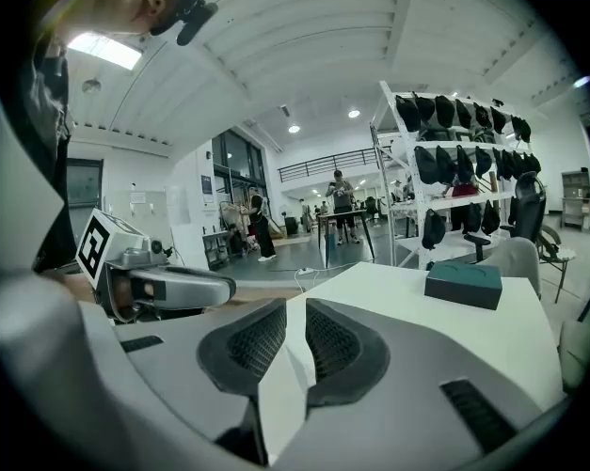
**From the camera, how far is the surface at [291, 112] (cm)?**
448.3cm

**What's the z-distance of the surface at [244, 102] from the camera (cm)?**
143.3cm

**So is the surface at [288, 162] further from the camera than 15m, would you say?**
No

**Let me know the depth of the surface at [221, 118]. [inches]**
63.8in

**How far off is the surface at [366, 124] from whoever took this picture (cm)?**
503.4cm

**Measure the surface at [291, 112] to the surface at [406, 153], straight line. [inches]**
226.2in

